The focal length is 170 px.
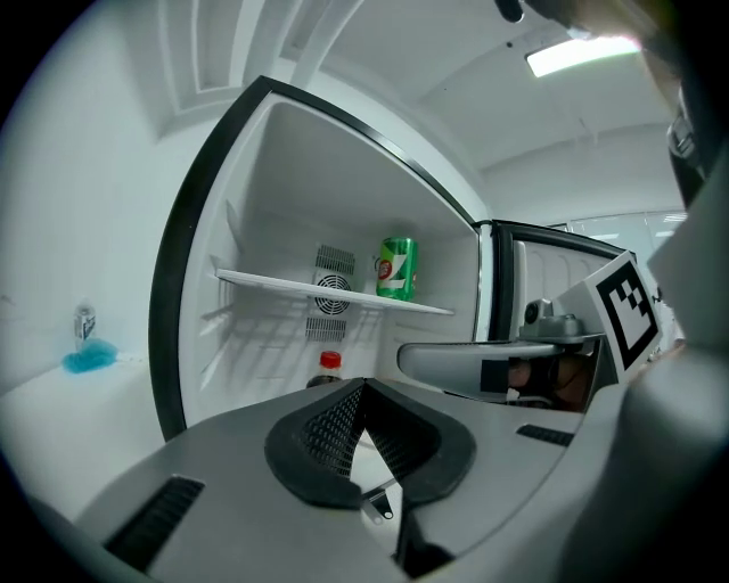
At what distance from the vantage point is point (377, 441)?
0.284 ft

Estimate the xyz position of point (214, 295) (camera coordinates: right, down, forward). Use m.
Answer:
(-0.118, 0.002, 0.111)

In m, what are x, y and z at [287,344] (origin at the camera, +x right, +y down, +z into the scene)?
(-0.144, 0.097, 0.302)

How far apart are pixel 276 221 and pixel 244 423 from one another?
314 mm

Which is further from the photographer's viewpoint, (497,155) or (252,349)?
(497,155)

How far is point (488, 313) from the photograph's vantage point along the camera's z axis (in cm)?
26.3

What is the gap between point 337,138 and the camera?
13.8 cm

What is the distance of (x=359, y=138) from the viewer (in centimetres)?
13.9

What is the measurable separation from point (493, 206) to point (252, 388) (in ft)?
10.484

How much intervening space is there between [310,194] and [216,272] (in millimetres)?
185

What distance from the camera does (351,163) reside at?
0.564 ft

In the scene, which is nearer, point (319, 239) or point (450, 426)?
point (450, 426)

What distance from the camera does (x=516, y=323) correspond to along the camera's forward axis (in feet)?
0.755

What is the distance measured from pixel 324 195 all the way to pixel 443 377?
0.871 ft

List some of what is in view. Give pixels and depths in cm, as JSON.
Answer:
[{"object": "drink bottle", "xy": [328, 366], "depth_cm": 22.0}]

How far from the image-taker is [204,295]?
0.090 meters

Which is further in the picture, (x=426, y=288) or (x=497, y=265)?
(x=426, y=288)

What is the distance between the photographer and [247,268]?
25.7 cm
